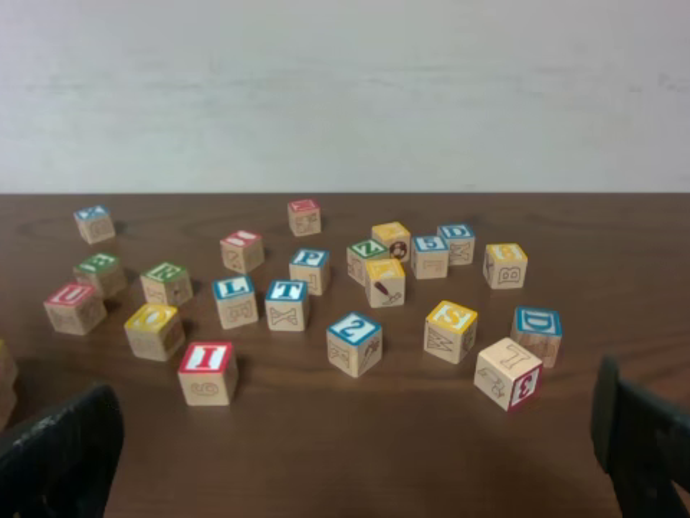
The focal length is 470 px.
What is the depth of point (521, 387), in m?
0.302
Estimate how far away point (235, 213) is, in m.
0.578
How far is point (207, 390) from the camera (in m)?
0.310
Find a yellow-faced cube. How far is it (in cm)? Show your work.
Pixel: (449, 340)
Endpoints: (440, 357), (459, 306)
Size in the image = sqrt((459 - 440)^2 + (357 - 306)^2) = 54 px
True size ≈ 4.1 cm
Depth = focal length * true size / size in the image = 470 * 4.1 / 54 = 35.7 cm
